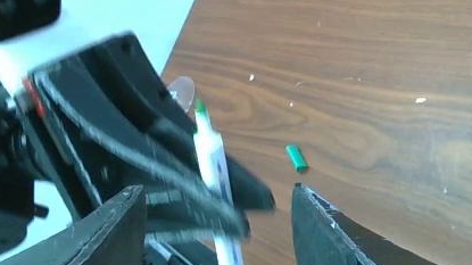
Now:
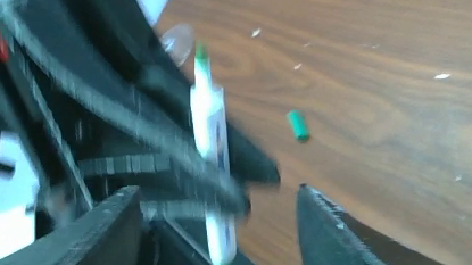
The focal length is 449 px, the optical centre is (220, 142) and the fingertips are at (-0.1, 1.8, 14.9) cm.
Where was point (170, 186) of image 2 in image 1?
[182, 216]
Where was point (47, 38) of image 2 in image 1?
[76, 96]
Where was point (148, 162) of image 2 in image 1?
[163, 194]
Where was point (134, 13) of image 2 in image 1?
[147, 70]
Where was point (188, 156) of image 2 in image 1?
[195, 187]
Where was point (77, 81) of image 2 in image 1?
[102, 130]
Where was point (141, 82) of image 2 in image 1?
[154, 127]
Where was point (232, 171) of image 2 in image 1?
[234, 200]
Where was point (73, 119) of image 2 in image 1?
[99, 164]
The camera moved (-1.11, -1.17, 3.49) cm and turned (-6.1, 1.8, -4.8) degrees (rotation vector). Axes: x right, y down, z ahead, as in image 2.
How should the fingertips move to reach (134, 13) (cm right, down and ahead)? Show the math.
In image 1: (147, 70)
Lens distortion: small
Without the rotation = (147, 70) rotated by (6.1, -1.8, 4.8) degrees = (139, 13)
Disparity in x = 139 - 134 = 5 px, too small to triangulate
Depth ≈ 20.1 cm
Right of the camera = (x - centre x) × depth / focal length = (134 - 220) × 20.1 / 449 = -3.8 cm
Down from the camera = (y - centre y) × depth / focal length = (13 - 142) × 20.1 / 449 = -5.8 cm
Offset = (right, down, depth) - fingertips = (-3.8, -5.8, 20.1) - (-0.1, 1.8, 14.9) = (-3.7, -7.6, 5.2) cm
Between the fingers? no
